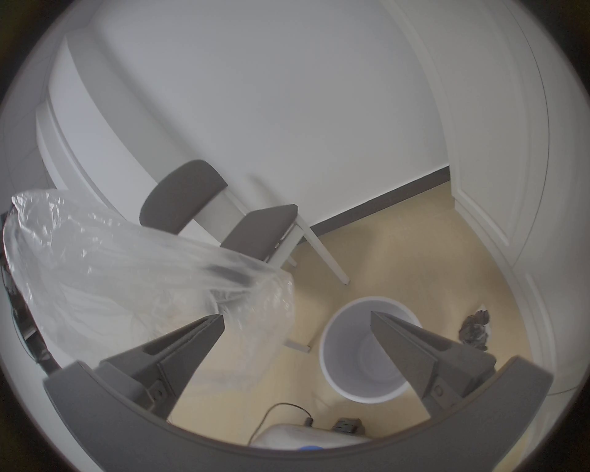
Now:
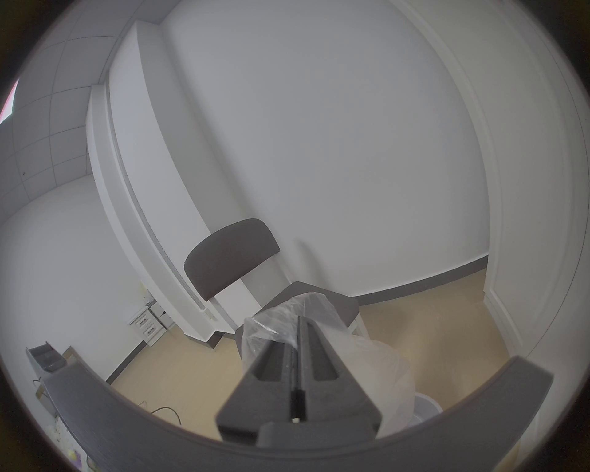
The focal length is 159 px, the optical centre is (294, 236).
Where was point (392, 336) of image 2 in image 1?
[361, 254]
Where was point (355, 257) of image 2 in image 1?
[308, 179]
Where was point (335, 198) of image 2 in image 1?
[272, 123]
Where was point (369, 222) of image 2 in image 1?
[312, 140]
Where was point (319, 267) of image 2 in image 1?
[276, 199]
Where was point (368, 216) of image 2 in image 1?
[309, 134]
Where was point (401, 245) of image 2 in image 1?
[352, 159]
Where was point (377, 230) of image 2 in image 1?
[322, 146]
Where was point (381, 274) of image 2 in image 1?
[339, 194]
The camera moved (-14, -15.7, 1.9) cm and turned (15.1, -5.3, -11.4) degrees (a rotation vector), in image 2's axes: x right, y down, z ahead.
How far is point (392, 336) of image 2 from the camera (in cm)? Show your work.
In image 1: (361, 254)
Lens distortion: too large to triangulate
Estimated depth ~ 62.8 cm
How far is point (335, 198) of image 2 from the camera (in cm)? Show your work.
In image 1: (272, 123)
Lens distortion: too large to triangulate
Estimated depth ~ 70.4 cm
